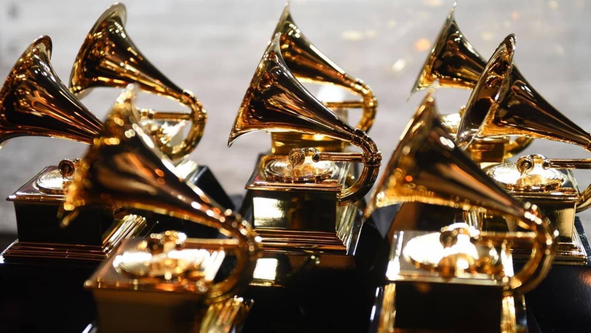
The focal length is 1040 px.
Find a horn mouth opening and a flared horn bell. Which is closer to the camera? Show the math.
Horn mouth opening: pixel (487, 93), depth ≈ 104.3 cm
Flared horn bell: pixel (156, 188), depth ≈ 82.3 cm
Compare the depths: 82.3 < 104.3
Closer: flared horn bell
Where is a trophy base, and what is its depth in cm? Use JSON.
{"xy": [316, 237], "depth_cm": 100.5}
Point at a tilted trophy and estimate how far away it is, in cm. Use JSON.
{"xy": [304, 174], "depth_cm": 100.9}
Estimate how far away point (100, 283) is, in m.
0.815
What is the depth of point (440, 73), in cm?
116.3
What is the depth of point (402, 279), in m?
0.823
